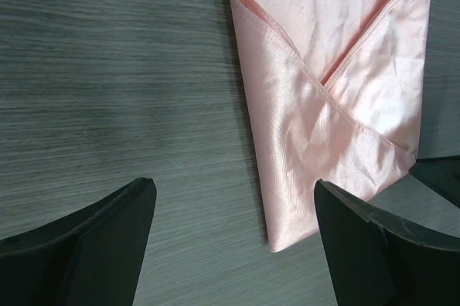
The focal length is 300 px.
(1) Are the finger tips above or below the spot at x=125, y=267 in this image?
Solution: above
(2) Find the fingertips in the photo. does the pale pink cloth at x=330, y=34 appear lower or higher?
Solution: higher
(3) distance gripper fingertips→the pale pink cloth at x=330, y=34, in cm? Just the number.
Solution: 18.8
